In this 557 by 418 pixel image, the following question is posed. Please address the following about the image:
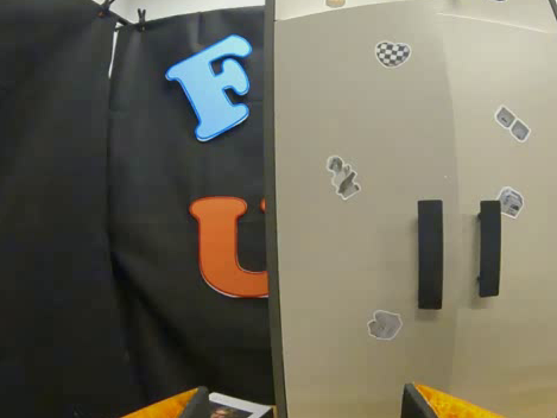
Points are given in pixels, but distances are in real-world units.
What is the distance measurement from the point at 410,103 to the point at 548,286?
345mm

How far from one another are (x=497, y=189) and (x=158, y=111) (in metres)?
0.913

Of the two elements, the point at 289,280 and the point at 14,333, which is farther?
the point at 14,333

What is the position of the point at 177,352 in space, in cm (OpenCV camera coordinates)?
(-30.1, 46.3, 100.2)

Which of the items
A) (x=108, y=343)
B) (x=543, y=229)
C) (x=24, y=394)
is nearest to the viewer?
(x=543, y=229)

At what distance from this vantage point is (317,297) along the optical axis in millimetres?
472

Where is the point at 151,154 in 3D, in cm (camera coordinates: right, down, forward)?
(-35.6, -17.2, 100.9)

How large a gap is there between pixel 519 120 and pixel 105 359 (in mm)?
1071

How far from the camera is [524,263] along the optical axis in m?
0.421

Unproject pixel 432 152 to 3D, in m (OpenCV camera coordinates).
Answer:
(0.164, -0.070, 0.378)

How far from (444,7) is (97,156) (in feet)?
2.925

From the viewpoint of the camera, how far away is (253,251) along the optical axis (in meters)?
1.001

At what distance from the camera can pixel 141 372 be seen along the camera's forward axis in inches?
39.50

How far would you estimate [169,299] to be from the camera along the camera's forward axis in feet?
3.281

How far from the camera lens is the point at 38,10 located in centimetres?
67.9

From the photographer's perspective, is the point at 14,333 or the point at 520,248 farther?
the point at 14,333

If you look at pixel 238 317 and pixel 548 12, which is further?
pixel 238 317

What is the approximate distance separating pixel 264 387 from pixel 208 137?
2.712 feet

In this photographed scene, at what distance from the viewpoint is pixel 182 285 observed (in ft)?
3.283

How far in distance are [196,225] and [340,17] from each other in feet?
2.400

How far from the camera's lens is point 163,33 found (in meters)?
1.033

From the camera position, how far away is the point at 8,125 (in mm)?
664

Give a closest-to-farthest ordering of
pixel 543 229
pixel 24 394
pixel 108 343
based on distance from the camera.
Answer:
pixel 543 229 < pixel 24 394 < pixel 108 343
